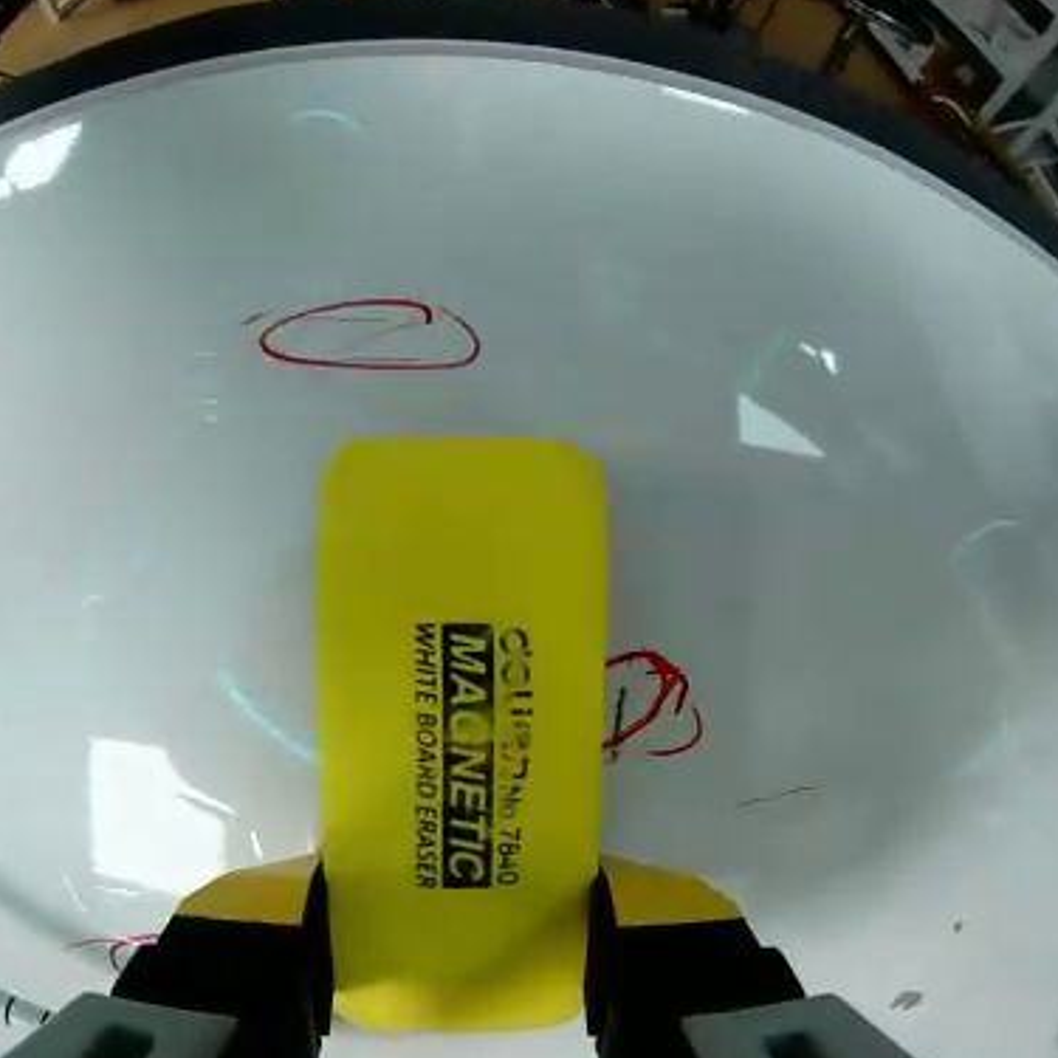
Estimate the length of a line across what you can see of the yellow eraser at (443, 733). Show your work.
Real size ≈ 4.2 cm
Edge pixels: (320, 733), (599, 733)
Size in pixels = 599 - 320 = 279 px
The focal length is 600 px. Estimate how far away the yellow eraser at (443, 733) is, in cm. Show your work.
Depth = focal length * real size / size in pixels = 600 * 4.2 / 279 = 9.0 cm
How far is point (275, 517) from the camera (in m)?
0.129
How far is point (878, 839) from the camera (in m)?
0.121
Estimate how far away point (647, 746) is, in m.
0.123
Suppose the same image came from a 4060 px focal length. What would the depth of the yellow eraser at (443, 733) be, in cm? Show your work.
Depth = focal length * real size / size in pixels = 4060 * 4.2 / 279 = 61.1 cm
